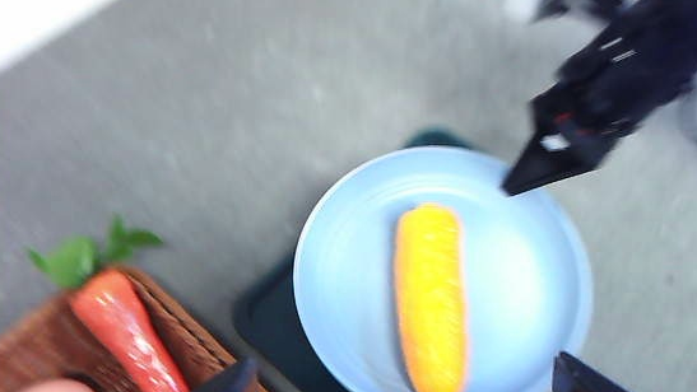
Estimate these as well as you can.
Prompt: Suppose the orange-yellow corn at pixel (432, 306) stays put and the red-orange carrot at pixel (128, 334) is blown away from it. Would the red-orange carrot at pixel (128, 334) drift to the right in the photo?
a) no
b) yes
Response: a) no

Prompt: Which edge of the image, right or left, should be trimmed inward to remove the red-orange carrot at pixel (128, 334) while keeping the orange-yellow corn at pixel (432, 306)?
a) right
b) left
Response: b) left

